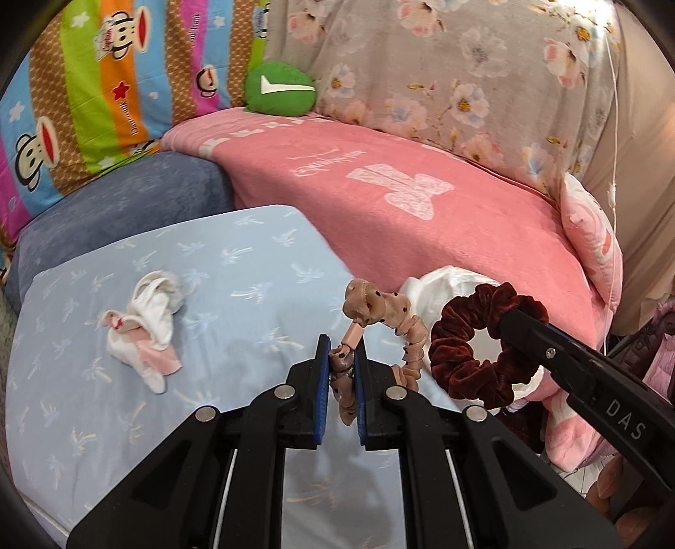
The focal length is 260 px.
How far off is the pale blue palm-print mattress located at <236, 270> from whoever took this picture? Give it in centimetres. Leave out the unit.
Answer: 36.1
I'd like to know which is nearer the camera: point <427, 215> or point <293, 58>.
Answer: point <427, 215>
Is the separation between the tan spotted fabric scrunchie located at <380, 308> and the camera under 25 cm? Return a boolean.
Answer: True
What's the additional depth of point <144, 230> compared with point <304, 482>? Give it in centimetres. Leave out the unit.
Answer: 33.1
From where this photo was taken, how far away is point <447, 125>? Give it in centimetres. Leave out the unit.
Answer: 84.8
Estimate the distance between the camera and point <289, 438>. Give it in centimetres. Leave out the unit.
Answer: 6.5
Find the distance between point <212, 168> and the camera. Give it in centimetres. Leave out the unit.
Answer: 66.2
